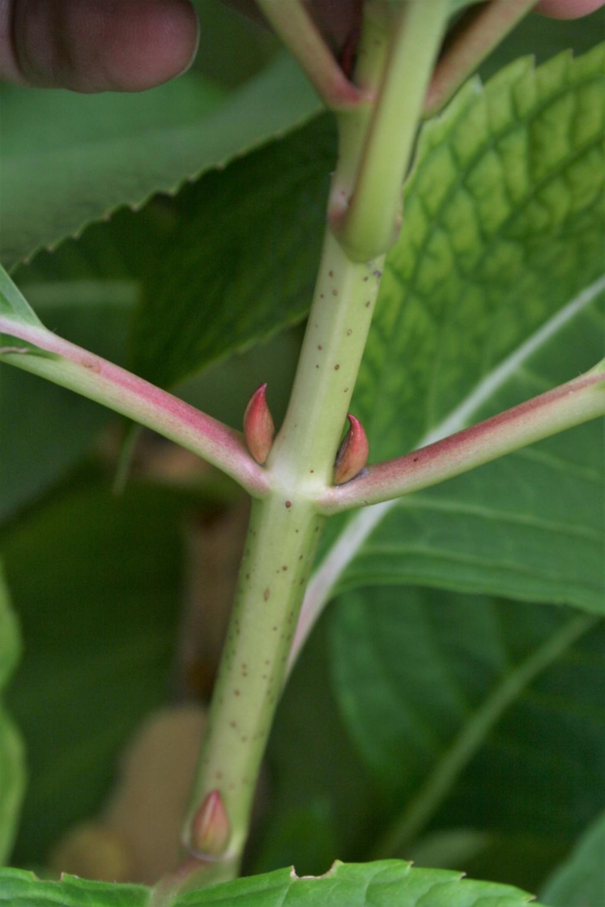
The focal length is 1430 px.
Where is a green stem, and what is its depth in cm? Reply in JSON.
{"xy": [254, 662], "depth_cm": 16.0}
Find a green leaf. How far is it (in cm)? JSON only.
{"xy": [236, 257], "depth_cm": 20.2}
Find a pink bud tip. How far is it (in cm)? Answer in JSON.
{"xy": [258, 425], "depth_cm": 14.7}
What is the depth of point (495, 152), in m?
0.173
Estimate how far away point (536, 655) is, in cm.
25.0
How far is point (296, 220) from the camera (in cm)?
19.8
